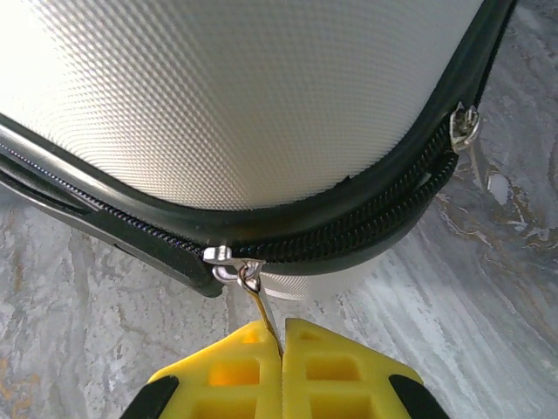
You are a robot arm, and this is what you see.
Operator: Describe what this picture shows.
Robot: Yellow gripper jaws hold the metal pull of a zipper on a silvery textured case with black trim, which is on a grey marbled surface.
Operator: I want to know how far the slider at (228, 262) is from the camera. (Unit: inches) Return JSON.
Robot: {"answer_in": 2.9}
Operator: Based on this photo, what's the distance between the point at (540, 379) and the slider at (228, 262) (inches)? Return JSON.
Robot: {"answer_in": 6.5}
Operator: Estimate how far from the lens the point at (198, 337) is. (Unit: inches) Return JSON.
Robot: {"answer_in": 6.9}
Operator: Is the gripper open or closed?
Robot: The gripper is closed, with its jaws together around a metal pull tab.
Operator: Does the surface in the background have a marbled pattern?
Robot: Yes, the grey surface has a marbled pattern.
